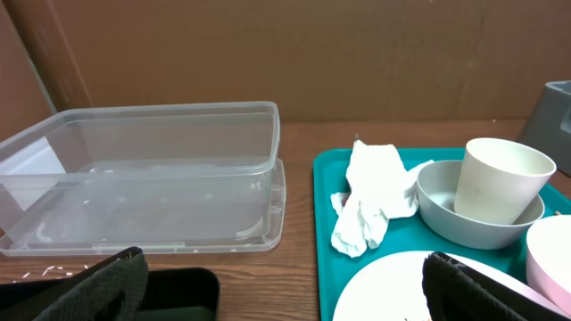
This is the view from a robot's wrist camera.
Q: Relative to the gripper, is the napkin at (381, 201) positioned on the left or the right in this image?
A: right
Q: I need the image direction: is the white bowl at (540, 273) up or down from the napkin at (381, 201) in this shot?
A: down
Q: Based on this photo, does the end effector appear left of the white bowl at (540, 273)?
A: yes
